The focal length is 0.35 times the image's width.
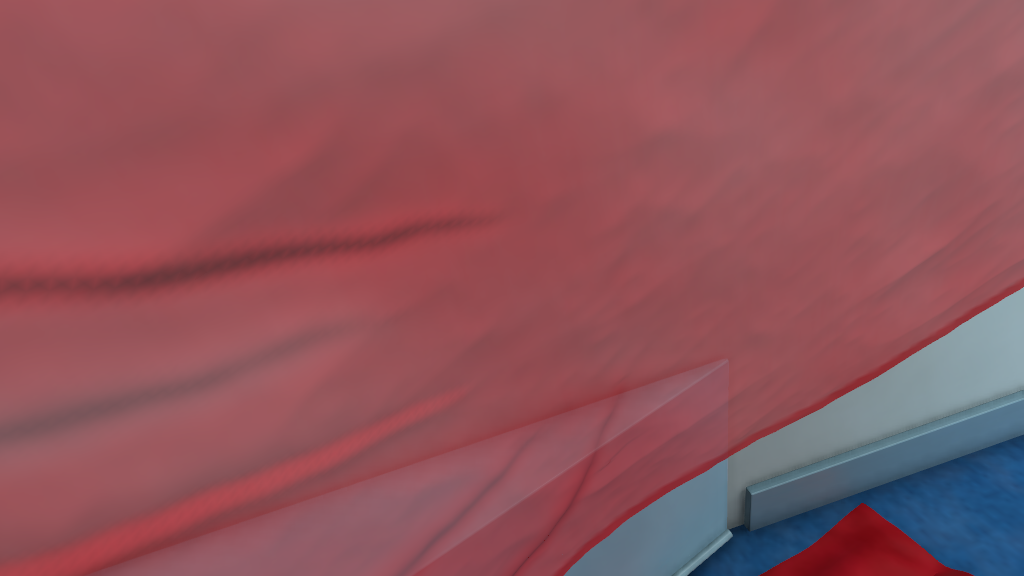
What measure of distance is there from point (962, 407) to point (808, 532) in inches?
10.28

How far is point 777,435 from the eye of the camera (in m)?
0.496

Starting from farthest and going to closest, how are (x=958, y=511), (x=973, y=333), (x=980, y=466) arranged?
1. (x=980, y=466)
2. (x=958, y=511)
3. (x=973, y=333)

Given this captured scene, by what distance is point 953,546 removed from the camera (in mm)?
502

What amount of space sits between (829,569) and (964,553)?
6.19 inches

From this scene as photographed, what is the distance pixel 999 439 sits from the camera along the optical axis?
57.7 cm

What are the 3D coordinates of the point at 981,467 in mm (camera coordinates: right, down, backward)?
(645, 247, -564)

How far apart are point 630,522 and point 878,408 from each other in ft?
1.149

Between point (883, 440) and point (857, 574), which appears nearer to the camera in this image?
point (857, 574)

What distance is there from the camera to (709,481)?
19.22 inches

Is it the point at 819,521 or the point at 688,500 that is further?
the point at 819,521

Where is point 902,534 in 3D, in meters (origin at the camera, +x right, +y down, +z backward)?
(0.495, 0.312, -0.520)

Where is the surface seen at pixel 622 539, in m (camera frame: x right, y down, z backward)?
(0.119, 0.271, -0.443)

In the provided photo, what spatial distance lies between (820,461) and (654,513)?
0.858ft

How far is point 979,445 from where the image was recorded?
574 mm

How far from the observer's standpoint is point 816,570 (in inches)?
20.10

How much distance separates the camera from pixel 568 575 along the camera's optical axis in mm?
419

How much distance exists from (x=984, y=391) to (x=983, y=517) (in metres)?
0.157

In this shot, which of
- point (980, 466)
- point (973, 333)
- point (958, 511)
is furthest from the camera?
point (980, 466)

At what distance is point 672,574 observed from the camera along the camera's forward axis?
0.537 m

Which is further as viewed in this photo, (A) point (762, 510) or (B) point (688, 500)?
(A) point (762, 510)

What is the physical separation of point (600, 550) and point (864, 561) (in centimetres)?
34.8

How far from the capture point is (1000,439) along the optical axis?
1.895 feet
